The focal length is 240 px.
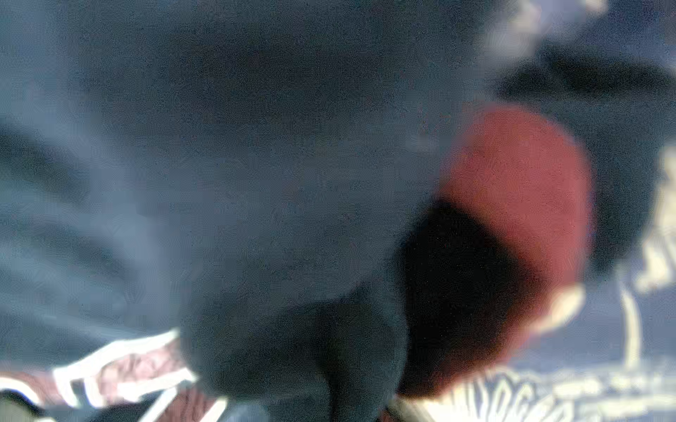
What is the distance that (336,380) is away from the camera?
89 mm
